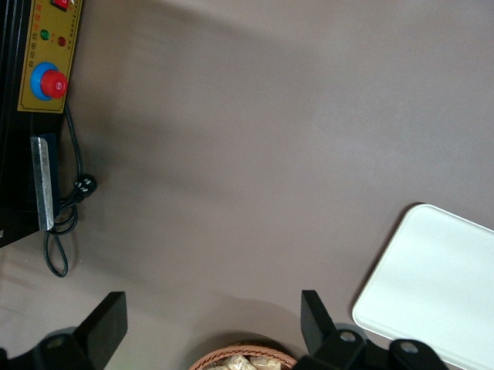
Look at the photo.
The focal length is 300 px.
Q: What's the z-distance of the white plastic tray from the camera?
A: 53cm
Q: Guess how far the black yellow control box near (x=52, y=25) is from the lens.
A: 42cm
